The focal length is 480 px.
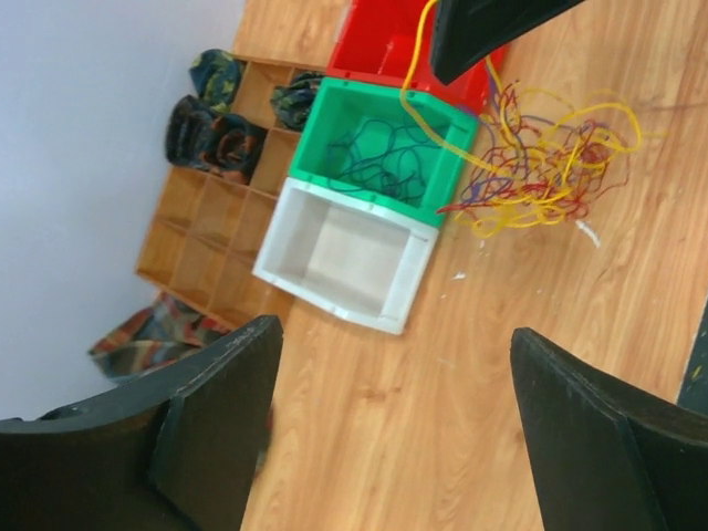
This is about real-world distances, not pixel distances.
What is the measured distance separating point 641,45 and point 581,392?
1.606ft

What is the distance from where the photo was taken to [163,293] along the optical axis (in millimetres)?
755

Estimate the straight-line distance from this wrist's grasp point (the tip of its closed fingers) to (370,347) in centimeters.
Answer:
41.7

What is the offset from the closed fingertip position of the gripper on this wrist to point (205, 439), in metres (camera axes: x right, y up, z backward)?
(-0.041, -0.014, 0.054)

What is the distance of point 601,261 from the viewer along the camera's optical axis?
43.5cm

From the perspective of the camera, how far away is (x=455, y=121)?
0.49 m

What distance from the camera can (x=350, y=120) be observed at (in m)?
0.59

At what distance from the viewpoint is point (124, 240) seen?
71.7cm

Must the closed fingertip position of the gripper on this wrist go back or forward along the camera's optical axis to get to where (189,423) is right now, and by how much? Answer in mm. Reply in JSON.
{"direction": "back", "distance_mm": 61}

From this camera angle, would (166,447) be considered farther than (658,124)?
No

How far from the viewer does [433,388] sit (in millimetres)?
508

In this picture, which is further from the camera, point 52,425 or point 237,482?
point 237,482

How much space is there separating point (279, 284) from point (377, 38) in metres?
0.32

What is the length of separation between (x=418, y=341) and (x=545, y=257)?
0.16m

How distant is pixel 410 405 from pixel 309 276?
0.21m

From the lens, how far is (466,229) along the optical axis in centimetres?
51.4

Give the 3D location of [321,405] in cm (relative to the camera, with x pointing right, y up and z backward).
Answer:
(-3.8, -17.0, -58.3)

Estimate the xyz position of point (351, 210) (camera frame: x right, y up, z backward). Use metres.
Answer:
(-0.002, 0.068, -0.598)

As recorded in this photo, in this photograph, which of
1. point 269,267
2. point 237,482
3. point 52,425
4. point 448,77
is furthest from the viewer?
point 269,267

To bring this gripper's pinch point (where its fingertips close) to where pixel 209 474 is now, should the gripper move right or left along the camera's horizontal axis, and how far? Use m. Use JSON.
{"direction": "left", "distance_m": 0.041}

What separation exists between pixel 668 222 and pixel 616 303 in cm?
8.6

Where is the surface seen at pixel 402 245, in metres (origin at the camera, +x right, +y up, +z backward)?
(0.057, 0.024, -0.553)

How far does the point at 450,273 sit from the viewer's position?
1.696ft

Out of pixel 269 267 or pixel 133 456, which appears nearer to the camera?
pixel 133 456

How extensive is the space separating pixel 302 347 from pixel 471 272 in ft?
0.78

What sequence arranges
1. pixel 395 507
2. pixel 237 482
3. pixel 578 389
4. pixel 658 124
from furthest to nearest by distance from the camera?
pixel 395 507, pixel 658 124, pixel 237 482, pixel 578 389

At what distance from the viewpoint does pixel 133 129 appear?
0.69 metres
